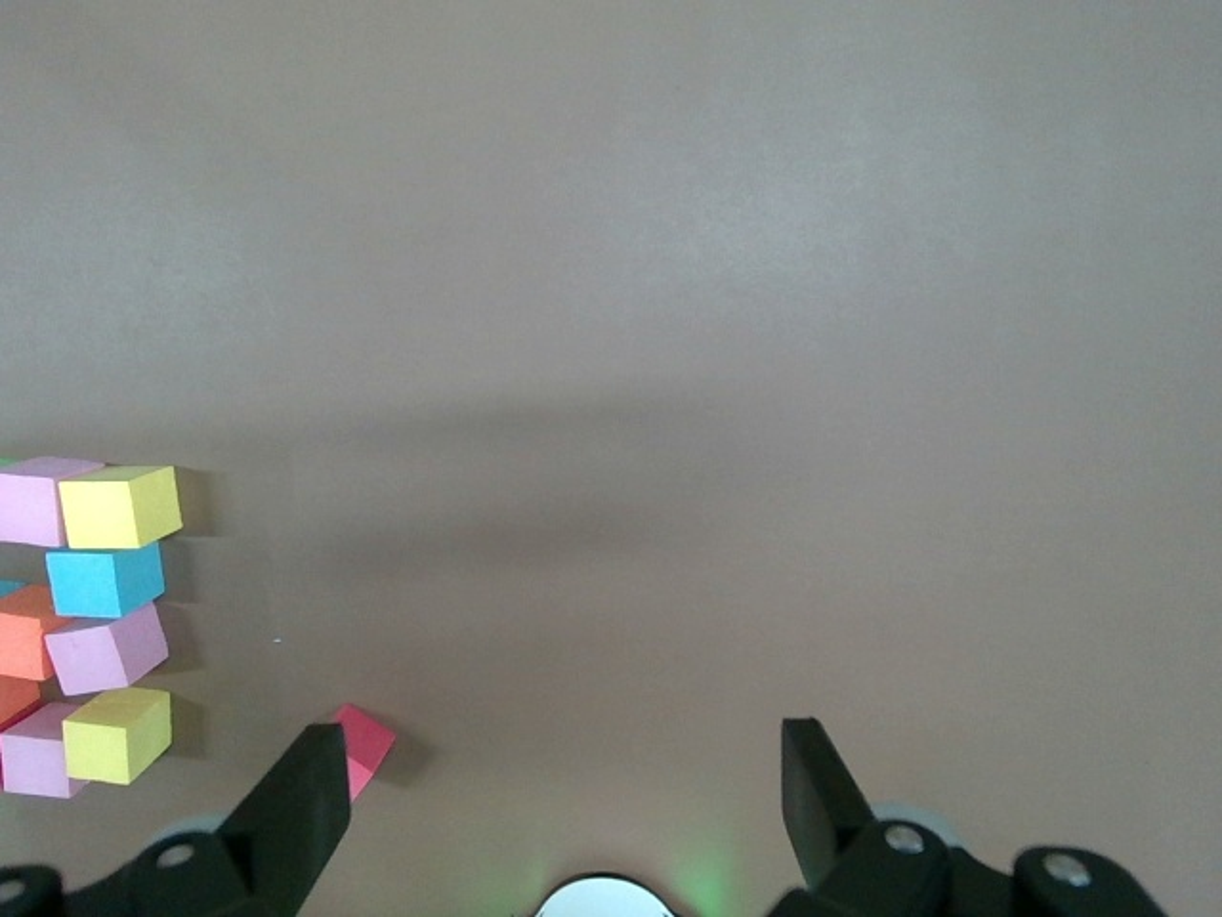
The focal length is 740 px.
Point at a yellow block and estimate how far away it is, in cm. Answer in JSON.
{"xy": [121, 505], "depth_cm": 61.5}
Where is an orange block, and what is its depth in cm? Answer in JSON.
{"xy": [27, 610], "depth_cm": 66.1}
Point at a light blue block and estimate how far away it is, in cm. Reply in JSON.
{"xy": [96, 583], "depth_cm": 63.3}
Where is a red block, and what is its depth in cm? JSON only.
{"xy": [367, 736], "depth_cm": 69.2}
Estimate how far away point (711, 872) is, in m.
0.723
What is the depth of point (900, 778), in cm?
68.8
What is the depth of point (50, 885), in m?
0.097
